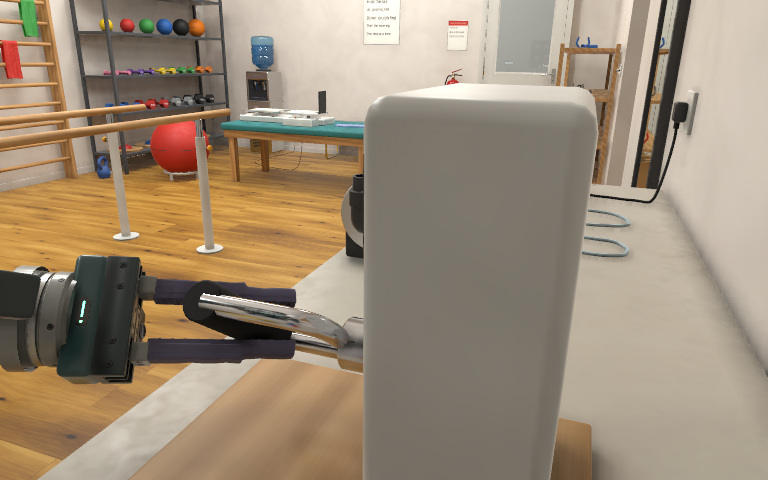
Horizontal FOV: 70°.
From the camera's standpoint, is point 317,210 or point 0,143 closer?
point 0,143

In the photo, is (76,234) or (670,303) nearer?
(670,303)

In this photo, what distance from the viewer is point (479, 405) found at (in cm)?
26.0

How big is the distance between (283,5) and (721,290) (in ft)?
21.721

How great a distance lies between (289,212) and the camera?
4250mm

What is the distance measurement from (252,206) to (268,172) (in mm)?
1375

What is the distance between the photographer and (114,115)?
17.408 ft

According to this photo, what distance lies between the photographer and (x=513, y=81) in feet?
18.880

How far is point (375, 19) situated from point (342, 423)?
20.668 feet

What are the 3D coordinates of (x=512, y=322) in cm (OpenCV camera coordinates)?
(5.7, 3.7, 24.1)

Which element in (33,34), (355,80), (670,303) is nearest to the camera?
(670,303)

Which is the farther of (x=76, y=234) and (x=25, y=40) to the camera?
(x=25, y=40)

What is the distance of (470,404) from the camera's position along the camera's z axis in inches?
10.28

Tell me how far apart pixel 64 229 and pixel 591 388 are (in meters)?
4.027

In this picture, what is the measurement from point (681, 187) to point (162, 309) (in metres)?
2.273

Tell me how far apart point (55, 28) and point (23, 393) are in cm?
432.5

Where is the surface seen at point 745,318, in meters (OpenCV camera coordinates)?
(0.422, 0.092, 0.636)

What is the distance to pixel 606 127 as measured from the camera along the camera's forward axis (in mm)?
4075

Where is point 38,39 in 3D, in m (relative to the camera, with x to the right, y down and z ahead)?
(-3.092, -1.794, 4.875)

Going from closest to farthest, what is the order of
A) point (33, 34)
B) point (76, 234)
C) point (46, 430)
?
point (46, 430)
point (76, 234)
point (33, 34)

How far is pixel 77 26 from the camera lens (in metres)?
5.173

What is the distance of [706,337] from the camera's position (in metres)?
0.619

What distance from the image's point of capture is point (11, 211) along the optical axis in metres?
4.148
